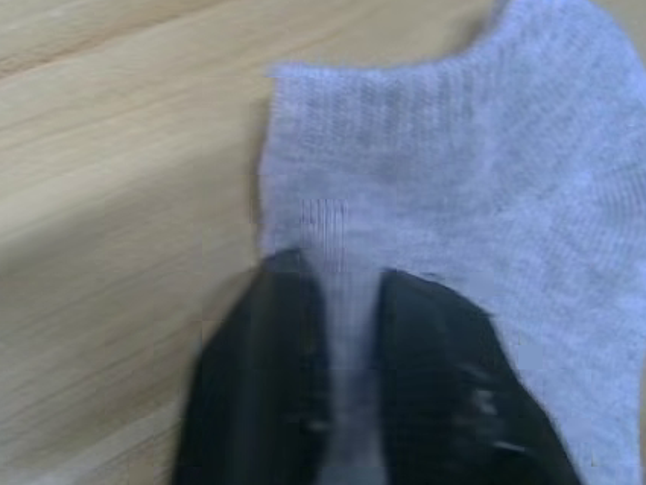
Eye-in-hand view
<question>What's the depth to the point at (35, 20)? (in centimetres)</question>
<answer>12.5 cm</answer>
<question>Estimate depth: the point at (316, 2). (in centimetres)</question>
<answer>14.9 cm</answer>
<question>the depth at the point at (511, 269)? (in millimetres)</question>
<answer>117 mm</answer>
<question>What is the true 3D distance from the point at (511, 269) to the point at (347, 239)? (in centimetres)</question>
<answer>3.5 cm</answer>
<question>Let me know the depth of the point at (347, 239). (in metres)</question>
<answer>0.106 m</answer>
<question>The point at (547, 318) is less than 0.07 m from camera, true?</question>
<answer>nope</answer>
